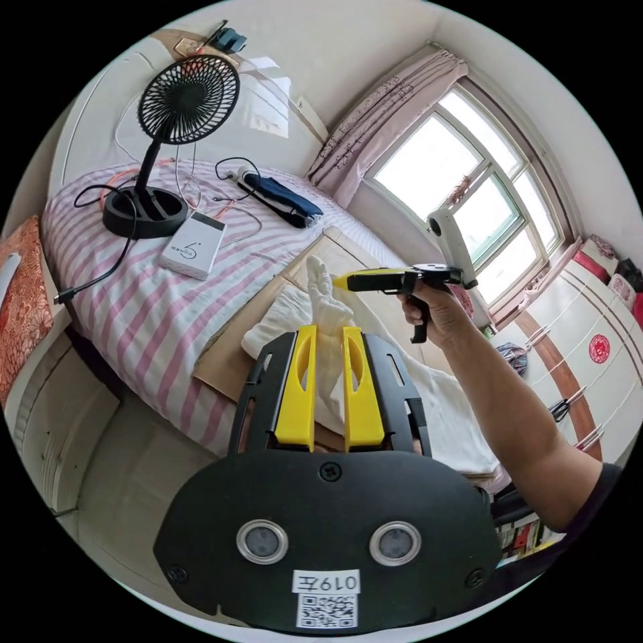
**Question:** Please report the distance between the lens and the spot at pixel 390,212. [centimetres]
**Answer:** About 251.5 cm.

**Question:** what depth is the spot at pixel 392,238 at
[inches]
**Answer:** Roughly 108.2 in.

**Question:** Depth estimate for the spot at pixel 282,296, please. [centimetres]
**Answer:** 40.5 cm or so.

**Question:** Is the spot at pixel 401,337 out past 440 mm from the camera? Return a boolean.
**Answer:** true

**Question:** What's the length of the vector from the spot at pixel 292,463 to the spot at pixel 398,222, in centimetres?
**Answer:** About 327.7 cm, straight-line.

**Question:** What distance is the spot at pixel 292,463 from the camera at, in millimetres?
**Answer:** About 49 mm from the camera.

